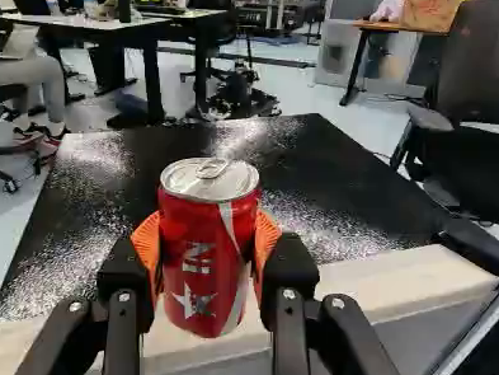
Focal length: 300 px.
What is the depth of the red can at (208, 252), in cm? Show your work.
Real span ≈ 10.8 cm
Endpoints: (208, 158), (208, 337)
Span in pixels = 337 − 158 = 179 px
Depth = focal length × real span / span in pixels = 300 × 10.8 / 179 = 18.1 cm
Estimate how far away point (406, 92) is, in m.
3.053
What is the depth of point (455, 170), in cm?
105.3
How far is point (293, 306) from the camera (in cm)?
12.1
